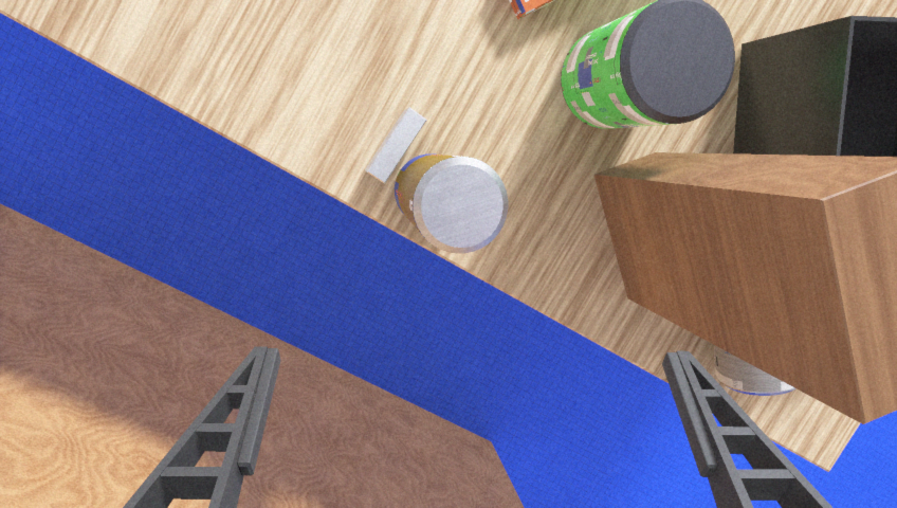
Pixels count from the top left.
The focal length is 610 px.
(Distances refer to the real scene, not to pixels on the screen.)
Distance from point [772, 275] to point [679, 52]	0.14 m
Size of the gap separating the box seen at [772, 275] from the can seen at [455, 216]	0.10 m
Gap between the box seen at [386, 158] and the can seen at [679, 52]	0.11 m
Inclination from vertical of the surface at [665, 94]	90 degrees
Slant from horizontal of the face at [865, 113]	0 degrees
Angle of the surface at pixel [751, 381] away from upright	45 degrees
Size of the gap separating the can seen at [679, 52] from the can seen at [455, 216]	0.10 m
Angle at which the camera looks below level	76 degrees
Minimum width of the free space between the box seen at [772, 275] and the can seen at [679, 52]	0.03 m
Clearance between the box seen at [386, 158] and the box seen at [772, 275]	0.14 m
